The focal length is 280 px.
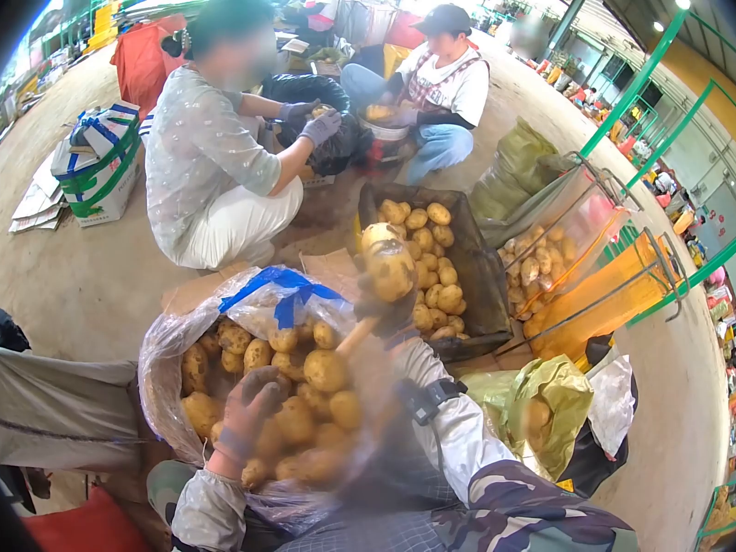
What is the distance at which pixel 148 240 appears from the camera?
85.8 centimetres

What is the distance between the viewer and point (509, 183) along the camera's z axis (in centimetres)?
108.9

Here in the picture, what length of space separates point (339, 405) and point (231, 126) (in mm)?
623

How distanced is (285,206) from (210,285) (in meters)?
0.296

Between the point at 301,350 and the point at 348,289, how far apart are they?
179mm

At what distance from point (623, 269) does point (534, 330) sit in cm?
78.9

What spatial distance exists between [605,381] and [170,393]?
4.194 feet

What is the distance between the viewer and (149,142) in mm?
498

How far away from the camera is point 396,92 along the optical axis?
3.893 feet

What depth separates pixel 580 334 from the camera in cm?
96.5

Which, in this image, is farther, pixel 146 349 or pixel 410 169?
pixel 410 169

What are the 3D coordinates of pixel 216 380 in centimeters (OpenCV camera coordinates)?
(-39.3, 26.3, 61.6)

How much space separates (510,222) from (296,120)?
0.895 m

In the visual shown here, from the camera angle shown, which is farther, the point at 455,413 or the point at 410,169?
the point at 410,169

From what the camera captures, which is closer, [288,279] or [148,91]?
[288,279]

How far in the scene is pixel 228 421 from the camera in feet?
1.069

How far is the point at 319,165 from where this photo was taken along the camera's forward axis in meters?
0.951

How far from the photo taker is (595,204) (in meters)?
1.094

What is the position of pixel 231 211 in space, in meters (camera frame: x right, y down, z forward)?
(-0.360, -0.170, 0.670)

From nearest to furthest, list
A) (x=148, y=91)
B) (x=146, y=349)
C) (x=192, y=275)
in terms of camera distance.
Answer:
(x=146, y=349), (x=192, y=275), (x=148, y=91)

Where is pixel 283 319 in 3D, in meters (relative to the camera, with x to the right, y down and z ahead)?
(-0.160, 0.080, 0.514)

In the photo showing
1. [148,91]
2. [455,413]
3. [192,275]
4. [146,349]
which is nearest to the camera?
[455,413]

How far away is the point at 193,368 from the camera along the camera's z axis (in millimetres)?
528
